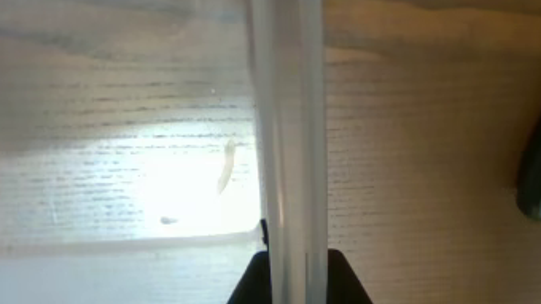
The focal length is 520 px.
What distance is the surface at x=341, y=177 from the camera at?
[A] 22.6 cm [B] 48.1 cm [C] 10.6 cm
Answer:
[A]
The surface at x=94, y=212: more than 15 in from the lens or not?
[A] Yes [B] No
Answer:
[B]
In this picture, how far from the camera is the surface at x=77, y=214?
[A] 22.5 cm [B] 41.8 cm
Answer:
[A]
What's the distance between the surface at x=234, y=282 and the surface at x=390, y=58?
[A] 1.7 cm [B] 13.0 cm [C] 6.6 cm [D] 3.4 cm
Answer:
[B]
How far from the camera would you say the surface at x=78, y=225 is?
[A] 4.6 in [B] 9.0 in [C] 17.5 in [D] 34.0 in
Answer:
[B]
